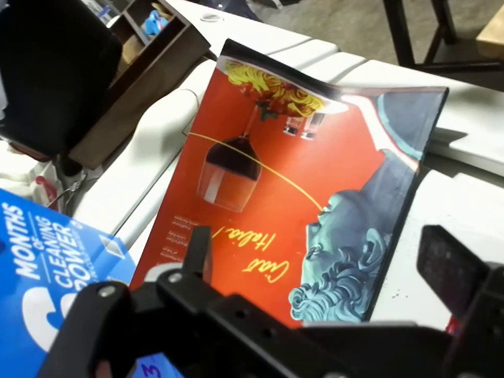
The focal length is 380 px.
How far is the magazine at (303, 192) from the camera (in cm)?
36.0
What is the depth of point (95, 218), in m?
0.614
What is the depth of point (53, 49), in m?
0.630
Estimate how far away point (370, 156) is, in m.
0.351
